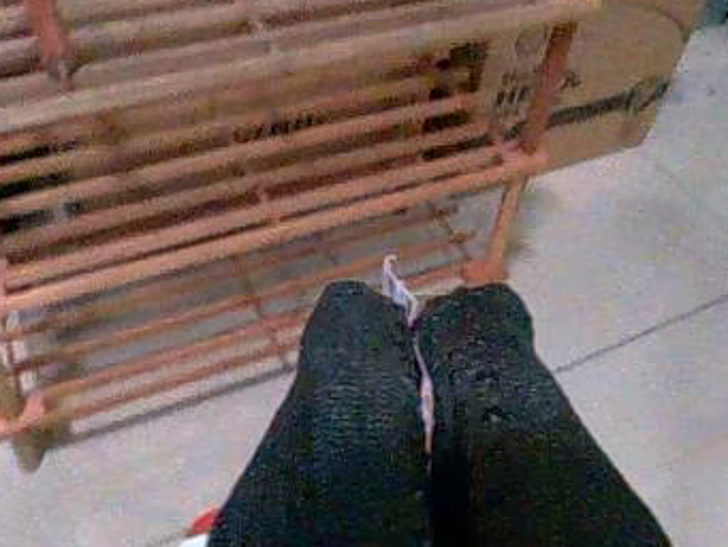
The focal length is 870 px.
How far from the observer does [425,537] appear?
61 mm

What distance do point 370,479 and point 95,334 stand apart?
964 millimetres

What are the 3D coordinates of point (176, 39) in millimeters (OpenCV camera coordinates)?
(-147, -182, 662)

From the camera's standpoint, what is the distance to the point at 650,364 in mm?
1014

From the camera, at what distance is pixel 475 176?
845 mm

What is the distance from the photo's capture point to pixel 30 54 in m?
0.616

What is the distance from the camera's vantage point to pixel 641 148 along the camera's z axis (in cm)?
126.8

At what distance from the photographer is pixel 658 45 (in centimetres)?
113.9

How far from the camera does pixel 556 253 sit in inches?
44.13

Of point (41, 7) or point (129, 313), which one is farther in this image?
point (129, 313)

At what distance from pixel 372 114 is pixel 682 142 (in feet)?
1.874

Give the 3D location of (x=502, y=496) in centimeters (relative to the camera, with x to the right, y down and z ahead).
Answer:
(1.0, 1.7, 6.5)

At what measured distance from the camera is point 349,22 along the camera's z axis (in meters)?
0.670

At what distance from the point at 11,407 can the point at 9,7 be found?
1.192ft

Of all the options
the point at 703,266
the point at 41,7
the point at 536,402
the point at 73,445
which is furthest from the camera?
the point at 703,266

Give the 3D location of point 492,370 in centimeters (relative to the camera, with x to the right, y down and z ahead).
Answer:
(1.1, 0.9, 7.7)

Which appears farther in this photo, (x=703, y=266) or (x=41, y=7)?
(x=703, y=266)

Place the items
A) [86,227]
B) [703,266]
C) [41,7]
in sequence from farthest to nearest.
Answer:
[703,266] → [86,227] → [41,7]

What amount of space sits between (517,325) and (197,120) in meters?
0.829

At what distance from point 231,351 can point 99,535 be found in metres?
0.236

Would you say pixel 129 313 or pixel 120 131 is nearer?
pixel 120 131

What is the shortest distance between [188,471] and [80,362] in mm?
180

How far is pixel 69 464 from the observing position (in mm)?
879
